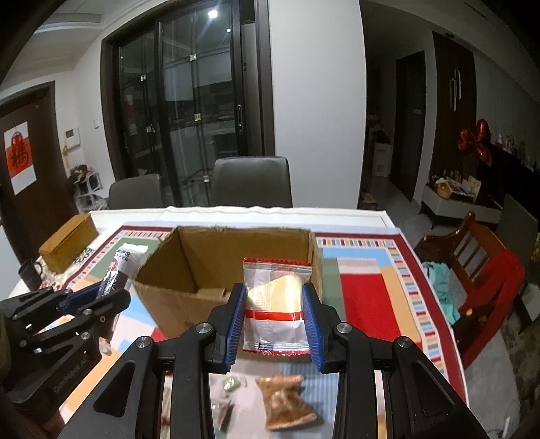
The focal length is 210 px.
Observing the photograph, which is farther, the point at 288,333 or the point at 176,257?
the point at 176,257

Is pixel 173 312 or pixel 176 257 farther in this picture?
pixel 176 257

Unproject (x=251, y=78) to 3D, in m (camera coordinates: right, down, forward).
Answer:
(-0.146, -1.044, 1.122)

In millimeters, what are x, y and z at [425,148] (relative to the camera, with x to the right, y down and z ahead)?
(1832, -1007, 1855)

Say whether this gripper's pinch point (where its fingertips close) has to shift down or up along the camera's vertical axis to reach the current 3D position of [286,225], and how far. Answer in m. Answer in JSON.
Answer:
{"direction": "up", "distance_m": 0.056}

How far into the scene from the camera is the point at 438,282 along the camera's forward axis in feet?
1.737

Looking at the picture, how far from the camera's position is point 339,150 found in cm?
124.2

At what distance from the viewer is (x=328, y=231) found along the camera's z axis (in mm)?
572

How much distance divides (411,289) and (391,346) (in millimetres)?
402

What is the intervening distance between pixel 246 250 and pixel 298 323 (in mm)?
242

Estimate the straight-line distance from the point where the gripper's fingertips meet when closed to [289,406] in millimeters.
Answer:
188

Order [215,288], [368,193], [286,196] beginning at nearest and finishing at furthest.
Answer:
[215,288] < [286,196] < [368,193]

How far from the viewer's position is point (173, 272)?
0.321 meters

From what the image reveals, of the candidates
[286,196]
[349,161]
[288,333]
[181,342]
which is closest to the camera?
[181,342]

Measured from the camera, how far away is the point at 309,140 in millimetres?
1238

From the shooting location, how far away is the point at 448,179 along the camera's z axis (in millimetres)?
1597

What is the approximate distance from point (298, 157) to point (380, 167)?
8.099ft

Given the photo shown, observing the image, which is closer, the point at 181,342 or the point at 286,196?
the point at 181,342

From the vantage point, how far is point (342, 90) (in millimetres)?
1014

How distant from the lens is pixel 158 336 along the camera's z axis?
0.999 feet

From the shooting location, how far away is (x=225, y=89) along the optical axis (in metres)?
1.188

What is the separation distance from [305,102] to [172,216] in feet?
3.329

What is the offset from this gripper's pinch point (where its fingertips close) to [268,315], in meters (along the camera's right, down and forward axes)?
(-0.004, 0.008, -0.024)

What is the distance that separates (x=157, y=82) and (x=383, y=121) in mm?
3382

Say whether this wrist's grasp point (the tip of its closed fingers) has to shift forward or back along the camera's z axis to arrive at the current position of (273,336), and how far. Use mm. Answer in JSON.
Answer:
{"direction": "back", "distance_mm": 24}

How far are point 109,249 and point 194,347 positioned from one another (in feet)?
2.298

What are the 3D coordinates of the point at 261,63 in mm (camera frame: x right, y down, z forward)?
(-76, -1050, 980)
